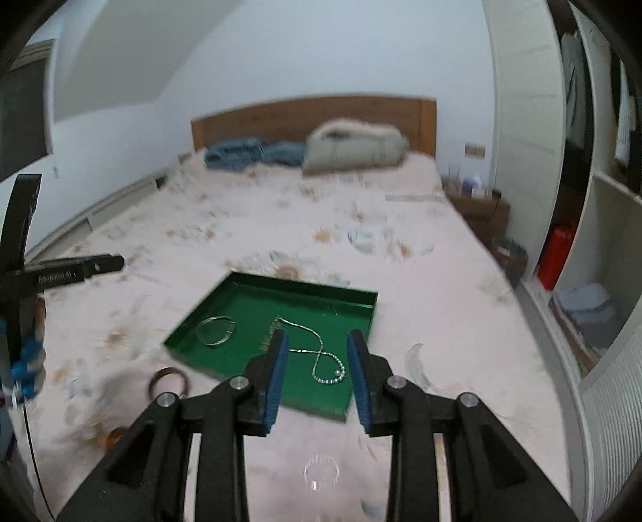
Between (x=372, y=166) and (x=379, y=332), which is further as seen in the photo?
(x=372, y=166)

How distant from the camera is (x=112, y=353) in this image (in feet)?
1.08

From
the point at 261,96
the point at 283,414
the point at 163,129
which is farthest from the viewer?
the point at 163,129

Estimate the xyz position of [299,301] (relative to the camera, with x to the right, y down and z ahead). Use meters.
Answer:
(-0.033, 0.056, 0.447)

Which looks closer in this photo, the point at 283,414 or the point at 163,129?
the point at 283,414

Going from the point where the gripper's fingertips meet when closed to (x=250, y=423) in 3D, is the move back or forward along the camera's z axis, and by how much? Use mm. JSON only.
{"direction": "back", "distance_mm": 65}

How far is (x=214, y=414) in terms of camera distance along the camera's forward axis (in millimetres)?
60

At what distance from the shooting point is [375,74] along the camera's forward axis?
1.20 m

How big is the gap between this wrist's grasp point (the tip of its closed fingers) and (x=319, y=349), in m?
0.24

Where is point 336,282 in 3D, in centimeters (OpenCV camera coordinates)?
(3.6, 2.3, 48.2)

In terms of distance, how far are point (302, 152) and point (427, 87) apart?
97.2 cm

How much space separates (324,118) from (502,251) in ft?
4.49

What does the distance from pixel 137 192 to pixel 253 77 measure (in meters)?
1.35

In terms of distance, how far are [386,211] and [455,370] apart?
608mm

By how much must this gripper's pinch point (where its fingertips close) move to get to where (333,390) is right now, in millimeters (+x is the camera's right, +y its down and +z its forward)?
(19, 119, 165)

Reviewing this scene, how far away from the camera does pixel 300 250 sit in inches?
23.66

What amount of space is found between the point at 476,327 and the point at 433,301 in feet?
0.32

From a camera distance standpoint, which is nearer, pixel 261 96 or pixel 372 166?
pixel 372 166

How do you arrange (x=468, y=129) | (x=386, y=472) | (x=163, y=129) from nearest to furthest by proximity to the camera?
1. (x=386, y=472)
2. (x=468, y=129)
3. (x=163, y=129)

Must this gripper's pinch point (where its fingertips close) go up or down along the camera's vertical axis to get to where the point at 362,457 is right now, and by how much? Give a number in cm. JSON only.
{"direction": "down", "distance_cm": 17.1}

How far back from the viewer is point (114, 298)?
46.9cm

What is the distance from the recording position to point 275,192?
105.5 centimetres

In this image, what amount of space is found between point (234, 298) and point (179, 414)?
1.374 feet

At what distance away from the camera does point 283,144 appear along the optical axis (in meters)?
1.38

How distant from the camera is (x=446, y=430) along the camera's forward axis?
0.204 ft

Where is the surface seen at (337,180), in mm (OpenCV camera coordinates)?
(96, -425, 1112)

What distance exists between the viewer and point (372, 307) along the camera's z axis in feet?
1.37
